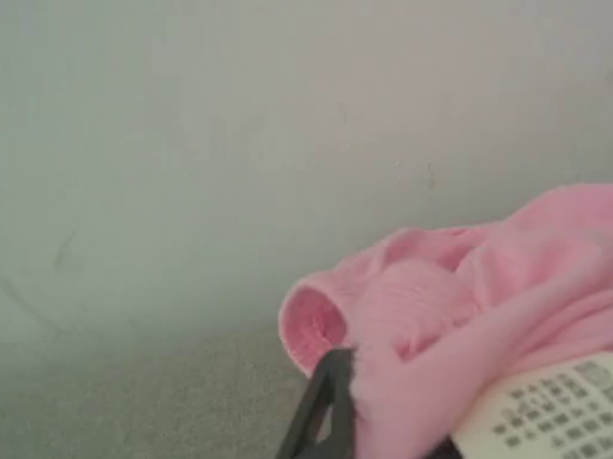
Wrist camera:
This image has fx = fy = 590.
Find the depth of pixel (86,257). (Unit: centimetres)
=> 37.5 centimetres
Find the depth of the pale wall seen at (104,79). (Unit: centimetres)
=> 31.6 centimetres
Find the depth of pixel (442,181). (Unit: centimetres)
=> 38.1 centimetres
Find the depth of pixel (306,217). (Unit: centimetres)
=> 38.3 centimetres
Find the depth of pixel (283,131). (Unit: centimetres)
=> 34.6 centimetres
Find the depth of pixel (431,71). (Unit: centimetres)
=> 33.8 centimetres
